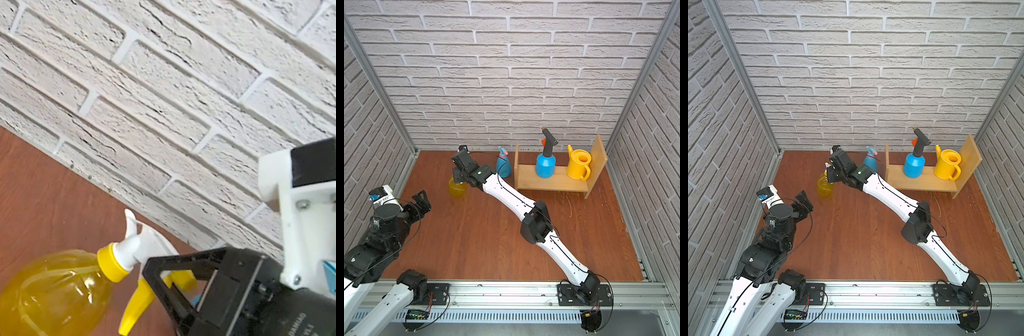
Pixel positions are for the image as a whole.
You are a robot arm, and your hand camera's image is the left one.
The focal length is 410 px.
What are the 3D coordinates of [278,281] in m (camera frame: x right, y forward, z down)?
(0.062, 0.277, 0.066)

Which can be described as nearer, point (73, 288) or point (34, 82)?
point (73, 288)

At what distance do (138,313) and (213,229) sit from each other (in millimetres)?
414

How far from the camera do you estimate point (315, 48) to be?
0.596 meters

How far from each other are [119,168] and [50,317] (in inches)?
14.18

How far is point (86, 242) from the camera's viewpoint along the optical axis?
1.779 ft

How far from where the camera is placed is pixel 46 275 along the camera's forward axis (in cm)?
35.9

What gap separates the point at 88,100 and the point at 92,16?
0.374ft

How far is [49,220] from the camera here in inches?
20.70

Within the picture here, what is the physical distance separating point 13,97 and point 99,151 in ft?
0.535

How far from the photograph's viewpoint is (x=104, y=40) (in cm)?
59.0

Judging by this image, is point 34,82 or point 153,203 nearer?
point 34,82

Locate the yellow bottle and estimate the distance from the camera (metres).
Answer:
(49, 304), 0.352 metres

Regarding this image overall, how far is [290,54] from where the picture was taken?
23.62 inches

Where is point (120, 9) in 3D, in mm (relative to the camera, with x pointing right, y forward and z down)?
(-67, 571, -195)

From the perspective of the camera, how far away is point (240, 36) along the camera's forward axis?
1.934ft

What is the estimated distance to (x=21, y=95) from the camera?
629 millimetres

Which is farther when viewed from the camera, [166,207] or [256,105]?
[166,207]
